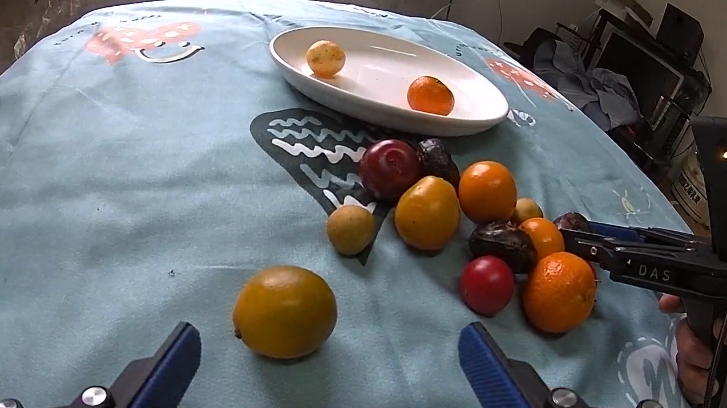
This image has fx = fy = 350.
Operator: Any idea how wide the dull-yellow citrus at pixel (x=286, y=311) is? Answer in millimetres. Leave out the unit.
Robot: 41
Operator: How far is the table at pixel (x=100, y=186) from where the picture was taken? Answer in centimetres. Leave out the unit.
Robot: 18.1
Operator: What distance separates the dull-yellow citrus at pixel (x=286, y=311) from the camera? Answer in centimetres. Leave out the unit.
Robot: 12.6
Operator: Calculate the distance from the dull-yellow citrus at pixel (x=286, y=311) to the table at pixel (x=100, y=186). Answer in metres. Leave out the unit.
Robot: 0.146
